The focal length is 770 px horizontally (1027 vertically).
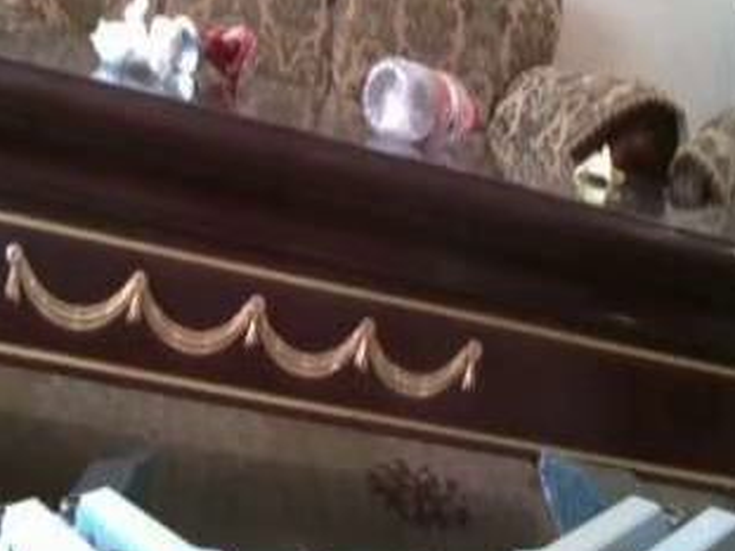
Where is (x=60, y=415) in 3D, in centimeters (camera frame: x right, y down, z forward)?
(-53.4, 18.0, 130.4)

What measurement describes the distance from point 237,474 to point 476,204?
753mm

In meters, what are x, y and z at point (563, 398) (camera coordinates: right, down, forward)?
(0.199, 0.092, 0.812)

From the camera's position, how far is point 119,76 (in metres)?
0.68

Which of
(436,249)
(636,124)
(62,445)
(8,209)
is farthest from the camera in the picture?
(636,124)

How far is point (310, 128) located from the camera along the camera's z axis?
713mm

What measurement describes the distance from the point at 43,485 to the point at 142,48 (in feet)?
1.98

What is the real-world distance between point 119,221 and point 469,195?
321 mm

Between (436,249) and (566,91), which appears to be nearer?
(436,249)

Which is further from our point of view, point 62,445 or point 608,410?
point 62,445

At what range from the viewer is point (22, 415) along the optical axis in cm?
127.2

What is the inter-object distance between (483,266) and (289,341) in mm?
195

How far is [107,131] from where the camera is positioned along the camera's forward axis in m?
0.64

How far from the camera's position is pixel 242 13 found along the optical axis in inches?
91.58

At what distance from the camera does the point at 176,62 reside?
0.77 metres

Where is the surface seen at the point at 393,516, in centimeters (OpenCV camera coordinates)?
(4.2, 31.0, 136.1)

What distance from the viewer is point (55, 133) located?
634 millimetres

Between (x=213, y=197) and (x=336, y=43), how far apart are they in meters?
1.82

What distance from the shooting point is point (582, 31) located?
295.3 cm

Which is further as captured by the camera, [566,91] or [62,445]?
[566,91]

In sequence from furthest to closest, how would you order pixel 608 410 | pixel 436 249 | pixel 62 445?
pixel 62 445 > pixel 608 410 > pixel 436 249

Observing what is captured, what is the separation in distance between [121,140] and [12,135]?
0.09 meters

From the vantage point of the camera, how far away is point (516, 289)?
770mm
